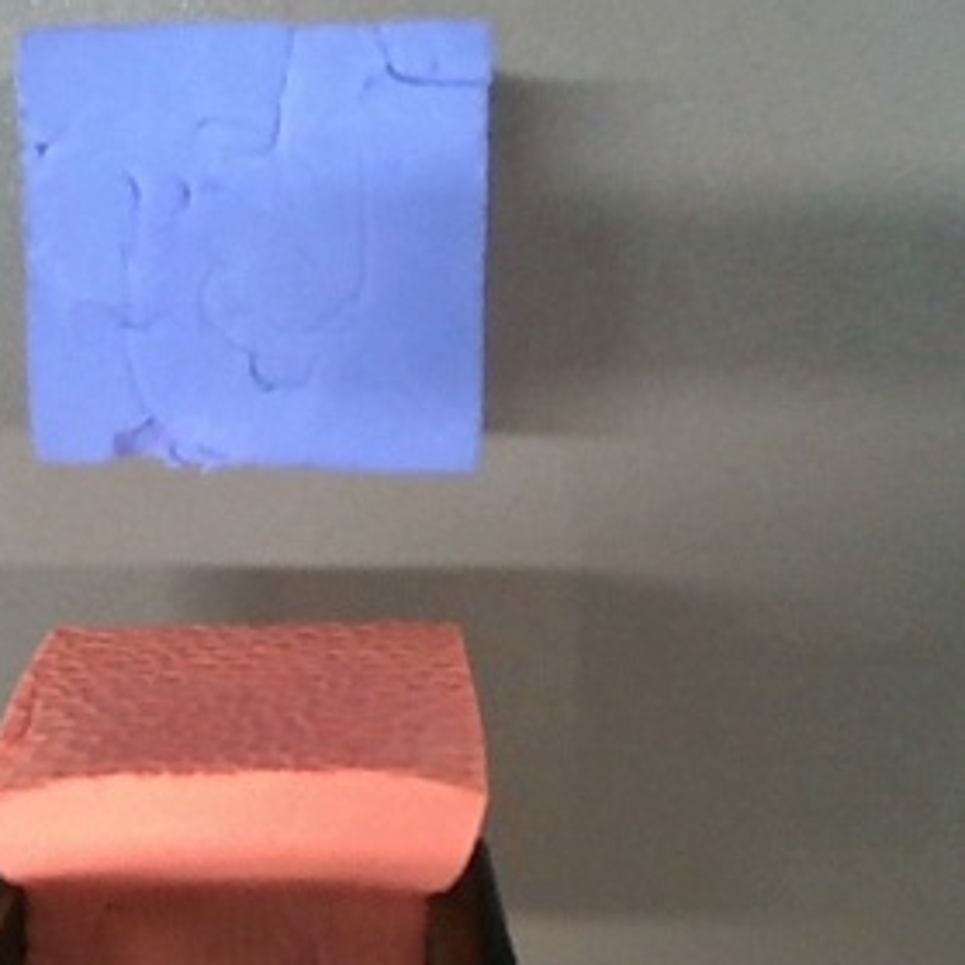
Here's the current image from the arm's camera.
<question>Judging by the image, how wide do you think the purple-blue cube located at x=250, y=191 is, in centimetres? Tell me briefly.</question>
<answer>Just about 6.0 centimetres.</answer>
